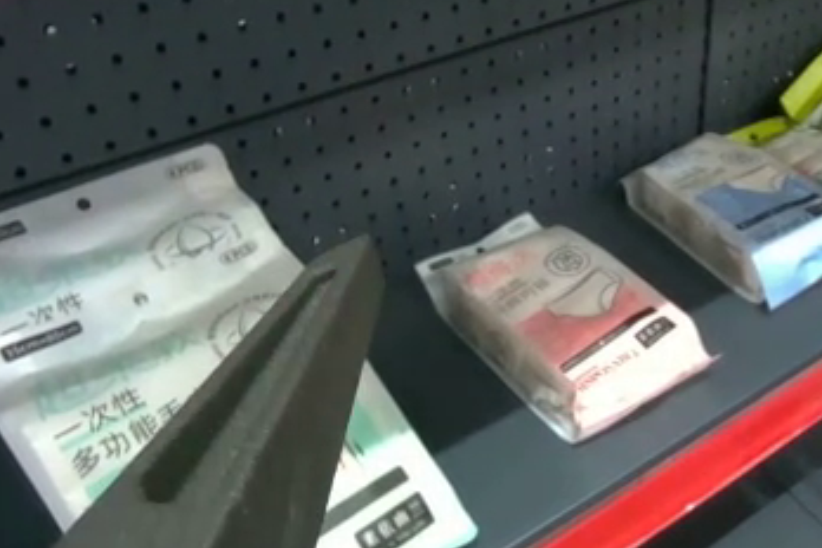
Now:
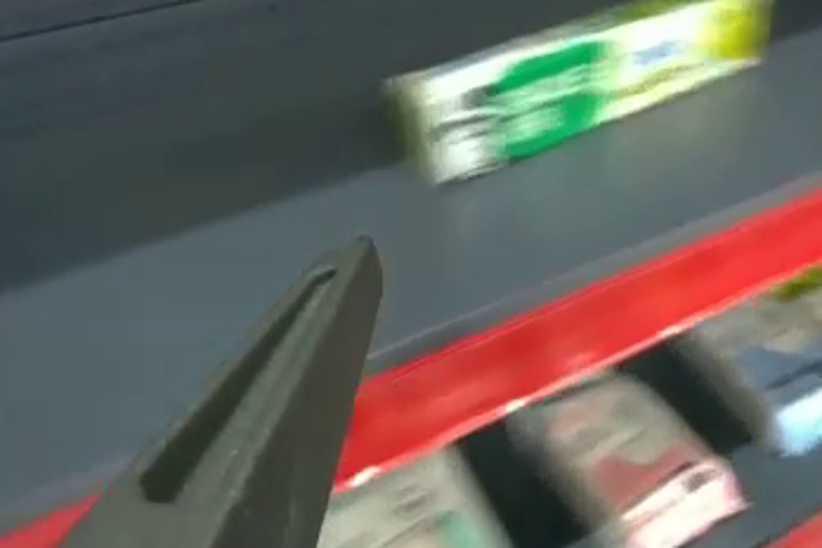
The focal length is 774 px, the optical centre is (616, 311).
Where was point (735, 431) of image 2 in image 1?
[698, 278]
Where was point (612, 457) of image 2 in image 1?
[546, 310]
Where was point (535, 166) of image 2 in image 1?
out of view
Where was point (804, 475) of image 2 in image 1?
[787, 324]
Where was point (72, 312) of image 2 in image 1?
out of view
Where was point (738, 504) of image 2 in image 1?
[710, 358]
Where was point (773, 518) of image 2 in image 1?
[755, 376]
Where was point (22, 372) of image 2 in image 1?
out of view
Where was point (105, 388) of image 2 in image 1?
out of view
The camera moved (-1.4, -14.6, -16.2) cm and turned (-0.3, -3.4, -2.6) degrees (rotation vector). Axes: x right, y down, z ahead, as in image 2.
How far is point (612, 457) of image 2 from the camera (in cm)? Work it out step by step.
Same point in image 1: (546, 310)
Lens distortion: small
Without the rotation = (546, 310) rotated by (0.3, 3.4, 2.6) degrees = (592, 304)
Parallax in y = 304 - 457 = -153 px
Pixels from centre = 304 - 311 = -7 px
Depth = (focal length · move down - pixels from centre · move ahead) / parallax = (774 · (-14.6) - (-7) · (-16.2)) / (-153) = (-11300.4 - 113.4) / (-153) = -11413.8 / (-153) = 74.6 cm
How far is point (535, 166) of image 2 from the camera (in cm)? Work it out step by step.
Same point in image 1: out of view, so can't triangulate
Depth by eye ≈ 42.6 cm
